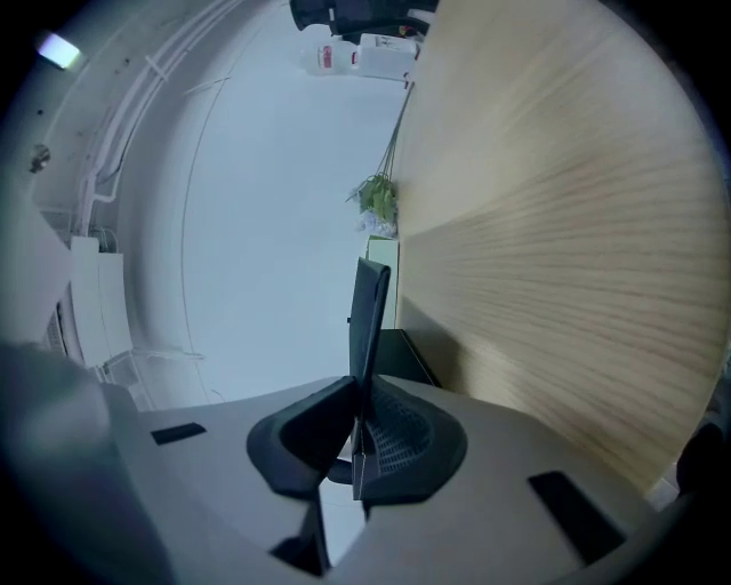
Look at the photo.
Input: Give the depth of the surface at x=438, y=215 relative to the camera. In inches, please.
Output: 7.0 inches
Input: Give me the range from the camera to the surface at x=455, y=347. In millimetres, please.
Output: 148 millimetres
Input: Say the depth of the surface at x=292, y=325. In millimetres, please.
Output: 1033 millimetres
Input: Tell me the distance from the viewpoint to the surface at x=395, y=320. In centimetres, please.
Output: 35.9 centimetres
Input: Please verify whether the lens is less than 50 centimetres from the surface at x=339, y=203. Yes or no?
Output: no
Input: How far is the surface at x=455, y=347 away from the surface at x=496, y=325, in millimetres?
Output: 57 millimetres
